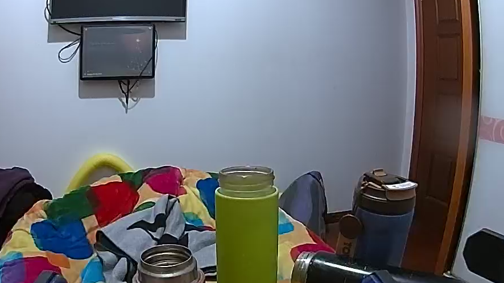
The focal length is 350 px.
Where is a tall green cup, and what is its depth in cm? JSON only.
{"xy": [247, 251], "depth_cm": 32.8}
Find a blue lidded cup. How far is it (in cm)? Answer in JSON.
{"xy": [383, 224], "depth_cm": 38.7}
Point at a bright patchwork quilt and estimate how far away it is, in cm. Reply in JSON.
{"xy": [64, 238], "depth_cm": 82.5}
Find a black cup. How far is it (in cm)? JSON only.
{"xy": [334, 278], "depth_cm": 38.2}
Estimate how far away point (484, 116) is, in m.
1.222
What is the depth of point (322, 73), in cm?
216.8
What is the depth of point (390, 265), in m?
0.404
